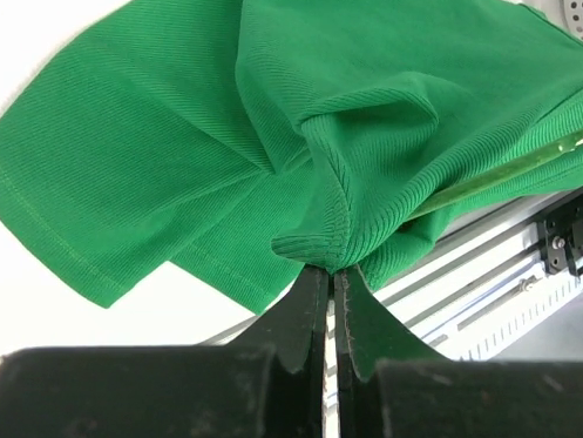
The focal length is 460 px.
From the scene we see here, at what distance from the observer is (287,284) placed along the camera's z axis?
312 mm

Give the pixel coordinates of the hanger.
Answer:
[557, 152]

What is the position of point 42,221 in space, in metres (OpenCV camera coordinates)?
(-0.123, 0.001, 0.237)

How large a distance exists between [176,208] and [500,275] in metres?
0.314

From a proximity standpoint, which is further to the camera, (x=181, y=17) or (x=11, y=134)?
(x=181, y=17)

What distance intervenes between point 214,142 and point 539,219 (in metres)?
0.332

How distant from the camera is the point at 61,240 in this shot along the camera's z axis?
241 mm

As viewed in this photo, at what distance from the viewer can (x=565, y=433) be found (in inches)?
1.13

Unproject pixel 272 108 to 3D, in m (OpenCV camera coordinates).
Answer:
(-0.009, -0.054, 0.222)

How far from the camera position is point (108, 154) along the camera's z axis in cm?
24.4

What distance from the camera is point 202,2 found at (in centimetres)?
25.6

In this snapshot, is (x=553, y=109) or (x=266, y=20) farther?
(x=266, y=20)

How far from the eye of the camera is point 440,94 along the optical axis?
7.34 inches

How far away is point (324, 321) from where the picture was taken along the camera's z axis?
91 millimetres

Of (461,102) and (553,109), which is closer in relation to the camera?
(553,109)

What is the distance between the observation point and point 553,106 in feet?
0.518

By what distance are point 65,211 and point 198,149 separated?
74 millimetres

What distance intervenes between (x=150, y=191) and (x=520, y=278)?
357 mm
